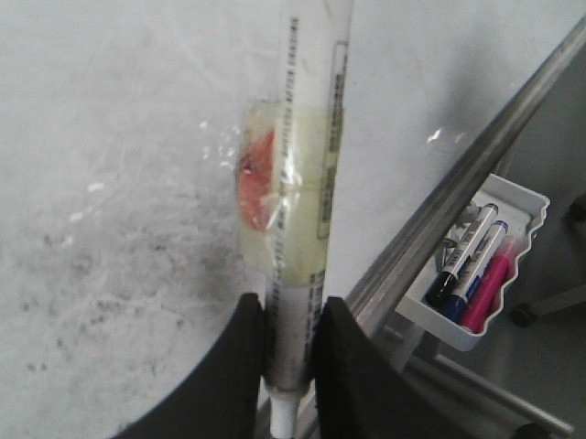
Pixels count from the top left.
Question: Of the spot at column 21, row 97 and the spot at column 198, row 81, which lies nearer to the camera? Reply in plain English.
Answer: Looks like the spot at column 21, row 97.

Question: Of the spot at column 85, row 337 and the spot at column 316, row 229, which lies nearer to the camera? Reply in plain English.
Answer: Looks like the spot at column 316, row 229.

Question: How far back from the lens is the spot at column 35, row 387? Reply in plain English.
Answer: Its depth is about 11.9 cm.

